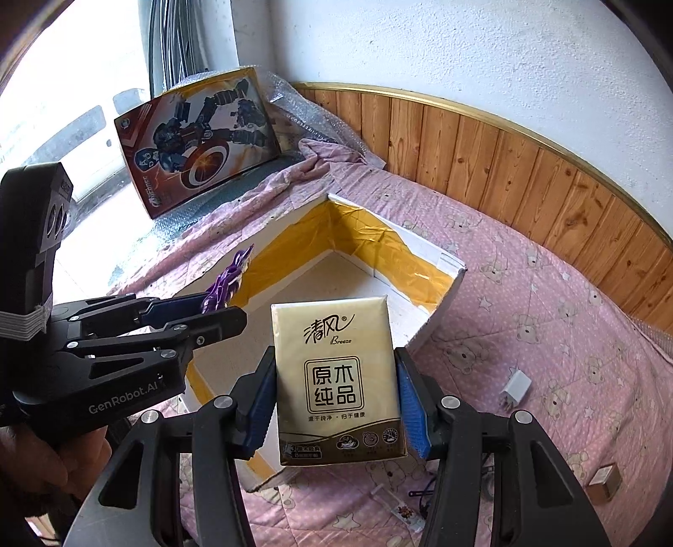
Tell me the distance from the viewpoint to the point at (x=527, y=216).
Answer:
445 mm, roughly.
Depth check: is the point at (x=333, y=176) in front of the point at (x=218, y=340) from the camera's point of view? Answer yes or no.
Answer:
No.
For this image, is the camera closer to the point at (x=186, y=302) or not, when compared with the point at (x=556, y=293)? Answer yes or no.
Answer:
Yes.
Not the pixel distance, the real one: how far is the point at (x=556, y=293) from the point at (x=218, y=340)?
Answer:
Close to 549 mm.
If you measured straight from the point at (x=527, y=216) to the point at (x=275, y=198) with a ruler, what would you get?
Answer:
Straight line: 580 mm.
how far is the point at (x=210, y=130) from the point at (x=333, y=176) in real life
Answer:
Looks like 379 mm.
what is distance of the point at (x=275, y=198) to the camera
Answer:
About 570 mm.
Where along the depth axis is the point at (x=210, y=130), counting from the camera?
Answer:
The point at (x=210, y=130) sits about 563 mm away.
